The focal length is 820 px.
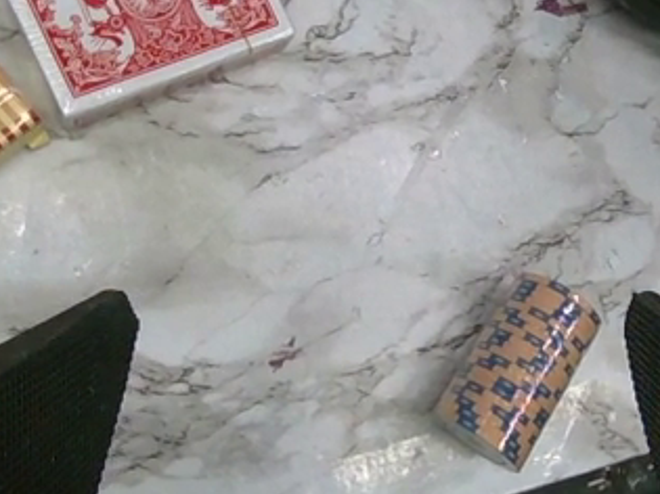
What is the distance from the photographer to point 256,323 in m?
0.32

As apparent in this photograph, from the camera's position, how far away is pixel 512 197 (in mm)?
353

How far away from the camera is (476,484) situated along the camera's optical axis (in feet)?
1.10

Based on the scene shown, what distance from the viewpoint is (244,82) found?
327 mm

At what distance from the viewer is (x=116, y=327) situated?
14.8cm

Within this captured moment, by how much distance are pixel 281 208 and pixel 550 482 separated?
16.2 cm

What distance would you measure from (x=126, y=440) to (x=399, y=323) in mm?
111

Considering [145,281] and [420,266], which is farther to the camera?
[420,266]

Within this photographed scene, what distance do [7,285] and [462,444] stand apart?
0.601 feet

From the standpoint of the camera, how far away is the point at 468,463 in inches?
13.23

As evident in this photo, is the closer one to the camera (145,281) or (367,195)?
(145,281)

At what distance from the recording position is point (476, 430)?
0.978 ft

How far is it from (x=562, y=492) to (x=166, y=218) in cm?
20.1

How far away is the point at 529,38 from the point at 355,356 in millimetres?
164

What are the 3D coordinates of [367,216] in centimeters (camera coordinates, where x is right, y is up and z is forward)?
(1.6, 1.3, 33.5)

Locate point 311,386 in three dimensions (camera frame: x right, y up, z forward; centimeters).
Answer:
(-0.7, -5.4, 32.3)

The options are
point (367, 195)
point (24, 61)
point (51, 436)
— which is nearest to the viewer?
point (51, 436)

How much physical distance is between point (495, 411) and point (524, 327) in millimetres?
34

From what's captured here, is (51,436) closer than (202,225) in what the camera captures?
Yes

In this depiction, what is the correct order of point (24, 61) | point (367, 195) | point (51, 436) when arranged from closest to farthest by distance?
point (51, 436) → point (24, 61) → point (367, 195)

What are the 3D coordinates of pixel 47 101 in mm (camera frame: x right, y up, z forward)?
(-102, 53, 306)

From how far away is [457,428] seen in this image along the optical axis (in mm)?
304

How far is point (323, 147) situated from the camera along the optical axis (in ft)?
1.09
